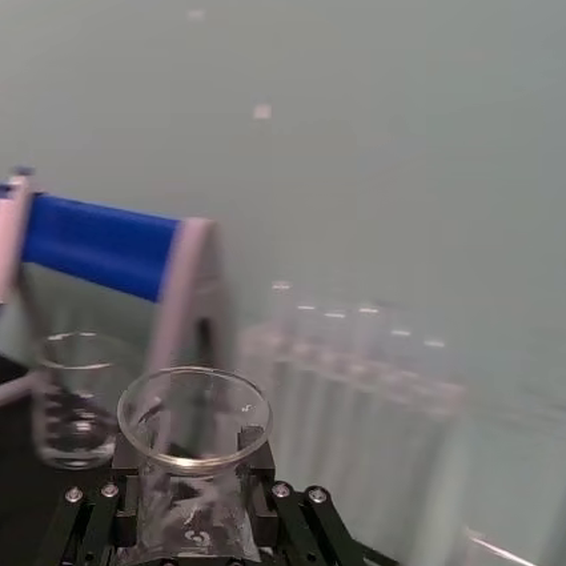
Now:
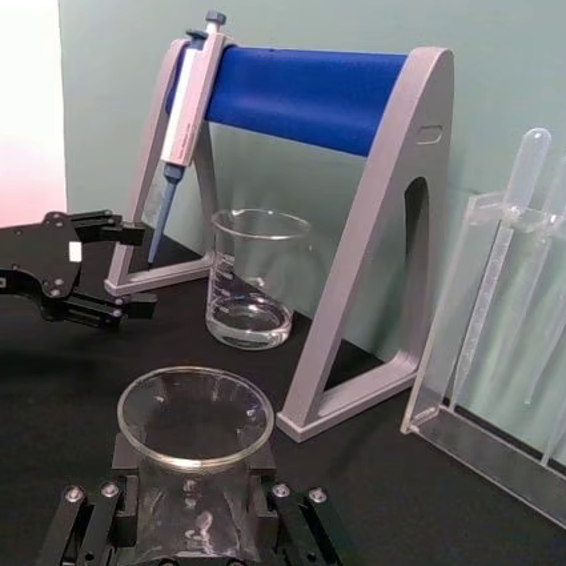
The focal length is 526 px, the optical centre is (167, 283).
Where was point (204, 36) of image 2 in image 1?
[13, 188]
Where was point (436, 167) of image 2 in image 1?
[215, 309]
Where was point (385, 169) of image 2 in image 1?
[176, 318]
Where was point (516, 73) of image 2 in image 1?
[266, 228]
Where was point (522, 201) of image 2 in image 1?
[280, 337]
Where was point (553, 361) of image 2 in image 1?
[323, 452]
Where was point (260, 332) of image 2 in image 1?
[88, 449]
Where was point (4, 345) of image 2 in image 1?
out of view
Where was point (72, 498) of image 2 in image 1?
on the gripper
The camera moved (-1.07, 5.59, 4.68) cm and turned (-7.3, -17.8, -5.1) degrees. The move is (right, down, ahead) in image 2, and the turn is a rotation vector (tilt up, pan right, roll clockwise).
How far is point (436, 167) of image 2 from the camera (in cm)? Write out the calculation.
Match in image 1: (215, 309)
Lens distortion: small
Without the rotation = (215, 309) rotated by (7.3, 17.8, 5.1) degrees = (391, 253)
Disparity in y = 253 - 167 = 86 px
Pixels from centre = 253 - 283 = -30 px
Depth = (focal length × move down - pixels from centre × move ahead) / disparity = (526 × 5.59 - (-30) × 4.68) / 86 = (2940.34 - (-140.4)) / 86 = 3080.74 / 86 = 35.8 cm
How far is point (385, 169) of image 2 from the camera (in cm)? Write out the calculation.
Match in image 1: (176, 318)
Lens distortion: small
Without the rotation = (176, 318) rotated by (7.3, 17.8, 5.1) degrees = (345, 259)
Disparity in y = 259 - 169 = 90 px
Pixels from centre = 259 - 283 = -24 px
Depth = (focal length × move down - pixels from centre × move ahead) / disparity = (526 × 5.59 - (-24) × 4.68) / 90 = (2940.34 - (-112.32)) / 90 = 3052.66 / 90 = 33.9 cm
